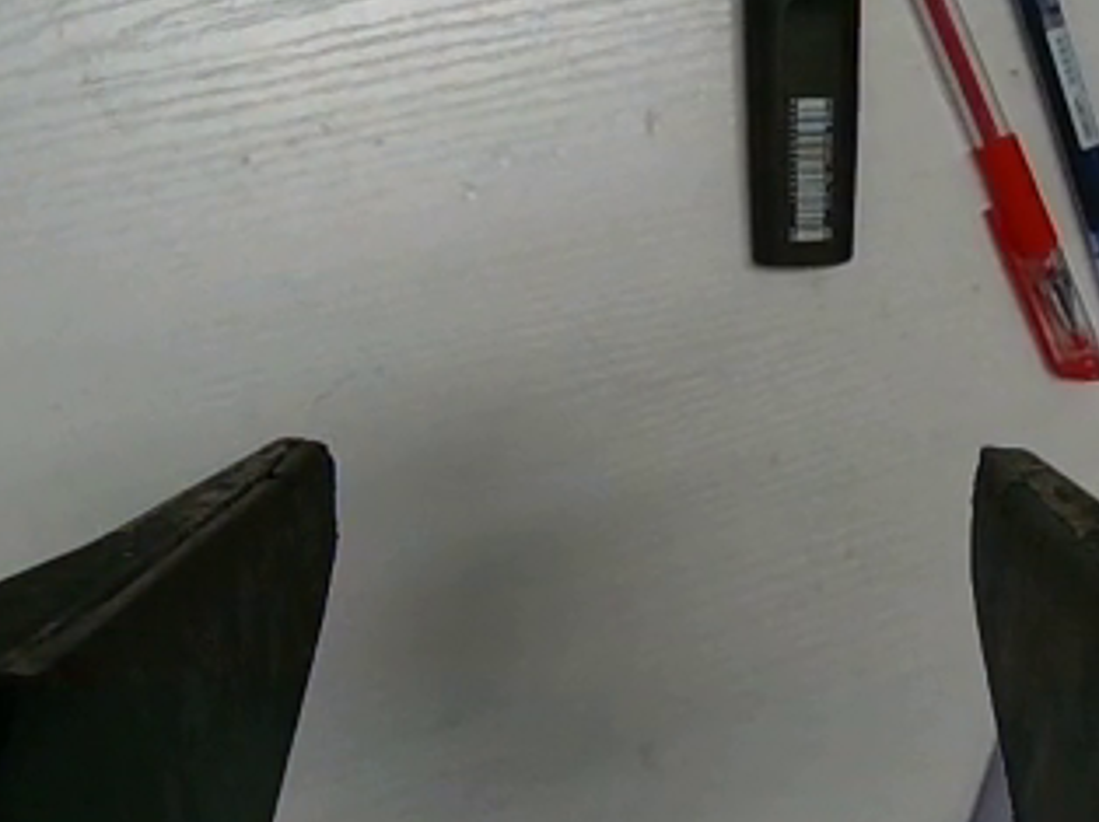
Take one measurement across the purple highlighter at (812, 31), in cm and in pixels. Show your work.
Real size ≈ 2.6 cm
Endpoints: (743, 31), (859, 31)
Size in the image = 859 − 743 = 116 px
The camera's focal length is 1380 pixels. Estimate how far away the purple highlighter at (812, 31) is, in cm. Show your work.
Depth = focal length × real size ÷ size in the image = 1380 × 2.6 ÷ 116 = 30.9 cm
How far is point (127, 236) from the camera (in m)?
0.297
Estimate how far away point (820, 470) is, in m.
0.335
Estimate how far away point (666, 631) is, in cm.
33.2
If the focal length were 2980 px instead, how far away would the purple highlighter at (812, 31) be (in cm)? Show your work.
Depth = focal length × real size ÷ size in the image = 2980 × 2.6 ÷ 116 = 66.8 cm
